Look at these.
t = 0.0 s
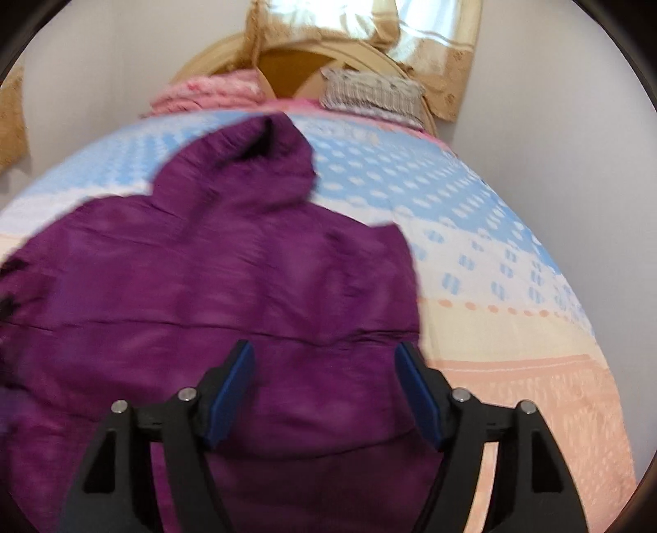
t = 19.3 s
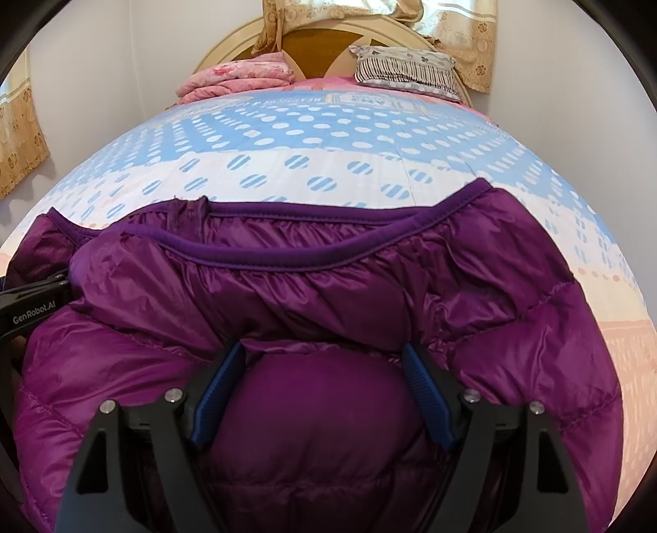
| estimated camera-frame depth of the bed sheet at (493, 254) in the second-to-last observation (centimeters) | 30.6 |
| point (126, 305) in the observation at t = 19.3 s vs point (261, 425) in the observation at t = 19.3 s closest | point (261, 425) in the observation at t = 19.3 s |
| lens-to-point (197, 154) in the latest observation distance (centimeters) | 31.5 |
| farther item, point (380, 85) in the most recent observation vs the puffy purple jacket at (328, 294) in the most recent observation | point (380, 85) in the most recent observation |
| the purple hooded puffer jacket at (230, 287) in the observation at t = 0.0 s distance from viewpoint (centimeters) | 18.0 |
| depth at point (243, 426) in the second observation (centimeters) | 7.0 |
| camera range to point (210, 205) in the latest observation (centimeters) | 12.7 |
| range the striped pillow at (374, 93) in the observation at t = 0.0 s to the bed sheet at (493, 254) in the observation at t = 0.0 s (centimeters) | 120.3 |
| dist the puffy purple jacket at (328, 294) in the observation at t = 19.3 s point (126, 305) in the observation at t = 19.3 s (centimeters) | 9.5 |
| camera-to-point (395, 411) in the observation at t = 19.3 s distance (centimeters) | 7.9 |
